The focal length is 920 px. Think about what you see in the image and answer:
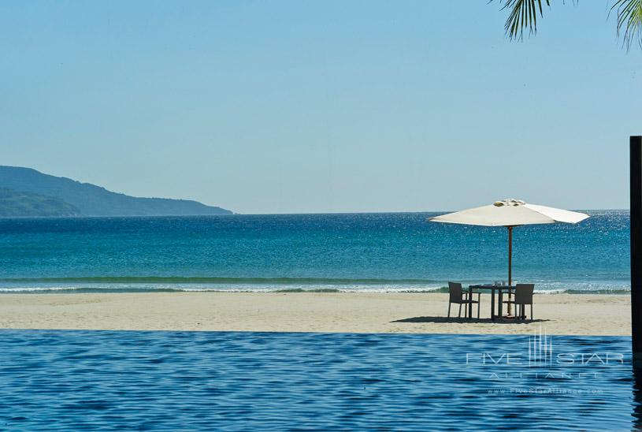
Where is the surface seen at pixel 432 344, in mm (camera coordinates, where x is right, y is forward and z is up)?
(1864, 15477, -2161)

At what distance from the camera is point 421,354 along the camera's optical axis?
47.2 ft

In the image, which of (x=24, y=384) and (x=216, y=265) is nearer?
(x=24, y=384)

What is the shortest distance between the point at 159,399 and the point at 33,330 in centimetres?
812

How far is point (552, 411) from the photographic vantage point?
1020 centimetres

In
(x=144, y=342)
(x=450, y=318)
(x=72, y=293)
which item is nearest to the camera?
(x=144, y=342)

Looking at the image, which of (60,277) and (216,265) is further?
(216,265)

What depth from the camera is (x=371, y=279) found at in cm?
4772

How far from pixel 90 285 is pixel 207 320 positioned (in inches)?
826

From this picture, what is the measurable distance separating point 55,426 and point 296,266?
5356cm

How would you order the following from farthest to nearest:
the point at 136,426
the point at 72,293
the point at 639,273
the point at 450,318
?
the point at 72,293 > the point at 450,318 > the point at 639,273 > the point at 136,426

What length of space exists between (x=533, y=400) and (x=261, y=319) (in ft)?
34.9

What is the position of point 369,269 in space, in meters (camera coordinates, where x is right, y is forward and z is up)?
(3.10, 59.56, -3.43)

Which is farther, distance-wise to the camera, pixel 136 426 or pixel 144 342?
pixel 144 342

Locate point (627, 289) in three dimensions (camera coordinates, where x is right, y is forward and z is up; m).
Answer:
(11.53, 34.72, -2.77)

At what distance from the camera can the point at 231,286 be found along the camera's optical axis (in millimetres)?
38719

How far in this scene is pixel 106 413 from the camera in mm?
10141

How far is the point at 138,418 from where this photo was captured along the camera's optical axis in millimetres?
9875

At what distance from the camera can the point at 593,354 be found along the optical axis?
14289 mm

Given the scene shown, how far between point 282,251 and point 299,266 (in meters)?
15.6

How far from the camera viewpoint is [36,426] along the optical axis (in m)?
9.55

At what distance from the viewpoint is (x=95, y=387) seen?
11.7 metres

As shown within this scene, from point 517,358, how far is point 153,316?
10.4 metres
